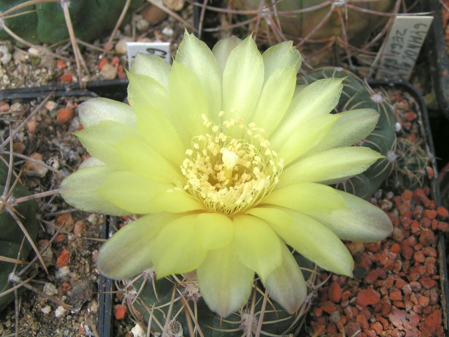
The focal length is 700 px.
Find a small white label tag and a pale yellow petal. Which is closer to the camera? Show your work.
Small white label tag: pixel (403, 47), depth ≈ 19.6 cm
Pale yellow petal: pixel (145, 195), depth ≈ 12.3 cm
Depths: 12.3 < 19.6
Closer: pale yellow petal
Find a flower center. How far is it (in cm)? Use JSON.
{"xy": [230, 167], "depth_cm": 13.7}
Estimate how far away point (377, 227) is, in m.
0.128
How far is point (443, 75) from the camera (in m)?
0.197
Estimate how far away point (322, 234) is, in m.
0.124
